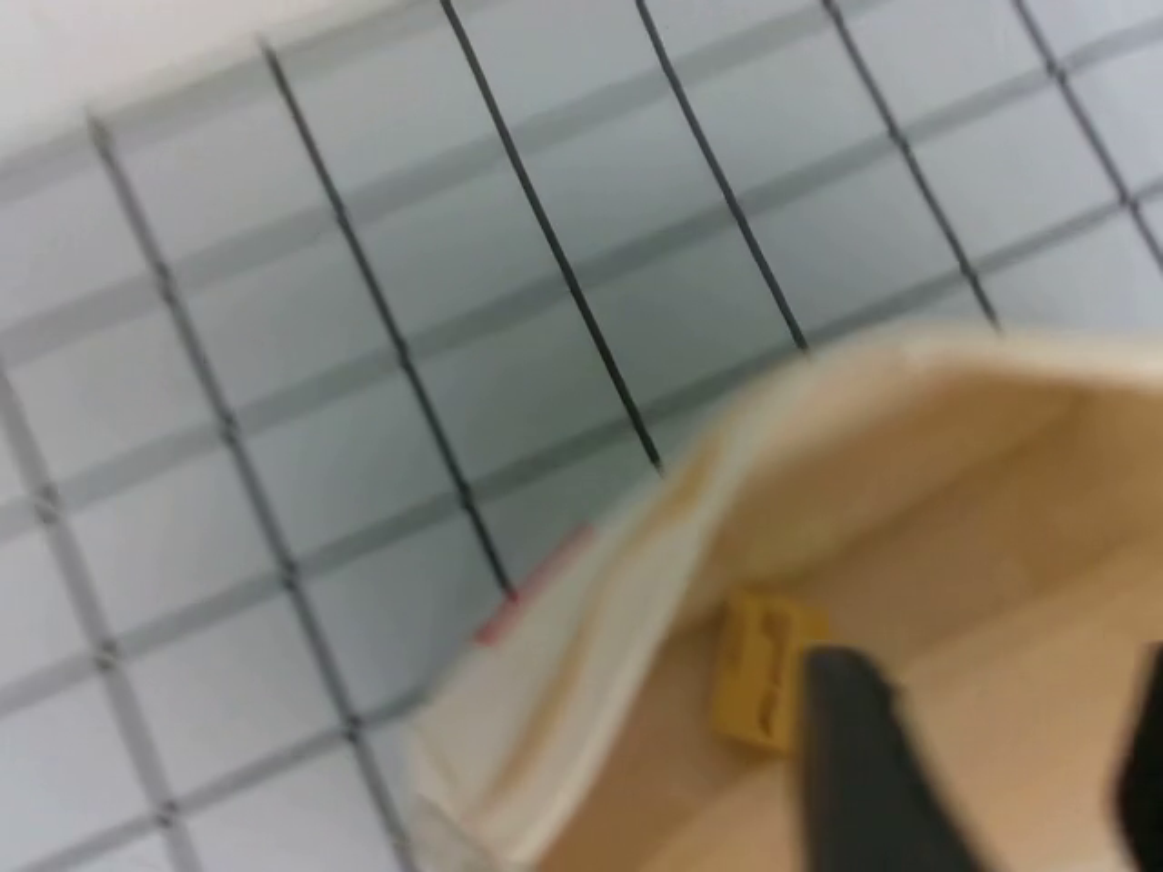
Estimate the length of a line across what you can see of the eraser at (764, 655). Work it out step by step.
Physical size ~ 3.8 cm
Edges: (737, 743), (783, 598)
Size in pixels = sqrt((783 - 737)**2 + (743 - 598)**2) = 152 px
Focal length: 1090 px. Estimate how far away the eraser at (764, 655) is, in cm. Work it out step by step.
Depth = focal length * physical size / size in pixels = 1090 * 3.8 / 152 = 27.2 cm
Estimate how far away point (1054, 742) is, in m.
0.278
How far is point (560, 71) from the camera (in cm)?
31.9
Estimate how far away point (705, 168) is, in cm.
31.7
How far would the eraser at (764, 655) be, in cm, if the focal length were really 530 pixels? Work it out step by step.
Depth = focal length * physical size / size in pixels = 530 * 3.8 / 152 = 13.2 cm
